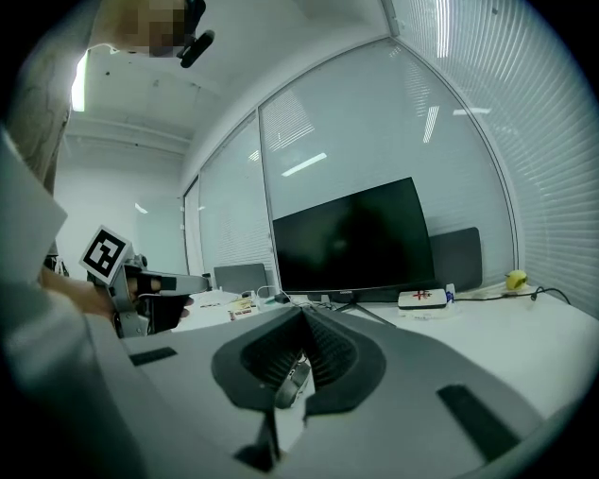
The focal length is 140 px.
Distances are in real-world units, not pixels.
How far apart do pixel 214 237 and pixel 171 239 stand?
155.0cm

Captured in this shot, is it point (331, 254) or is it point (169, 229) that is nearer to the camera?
point (331, 254)

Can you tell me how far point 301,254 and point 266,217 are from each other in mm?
451

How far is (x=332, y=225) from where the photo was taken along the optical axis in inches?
21.16

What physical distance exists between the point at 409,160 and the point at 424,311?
23.72 inches

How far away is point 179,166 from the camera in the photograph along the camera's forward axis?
2294 mm

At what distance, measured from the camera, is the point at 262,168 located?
3.152 ft

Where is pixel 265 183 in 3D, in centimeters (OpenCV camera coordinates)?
(-23.6, -39.2, 95.0)

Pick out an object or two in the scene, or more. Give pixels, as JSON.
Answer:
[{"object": "mouse", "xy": [290, 379]}]

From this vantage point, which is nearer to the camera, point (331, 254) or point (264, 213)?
point (331, 254)

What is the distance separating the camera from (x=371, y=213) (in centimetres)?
46.1

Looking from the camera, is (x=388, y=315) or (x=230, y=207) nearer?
(x=388, y=315)

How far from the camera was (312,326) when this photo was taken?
0.301ft

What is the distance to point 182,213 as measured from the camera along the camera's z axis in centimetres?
224.5

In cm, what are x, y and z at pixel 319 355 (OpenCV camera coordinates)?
(1.4, 8.0, 8.2)

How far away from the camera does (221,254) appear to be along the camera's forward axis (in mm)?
1301

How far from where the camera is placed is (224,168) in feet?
4.256

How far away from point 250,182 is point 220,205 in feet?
1.656
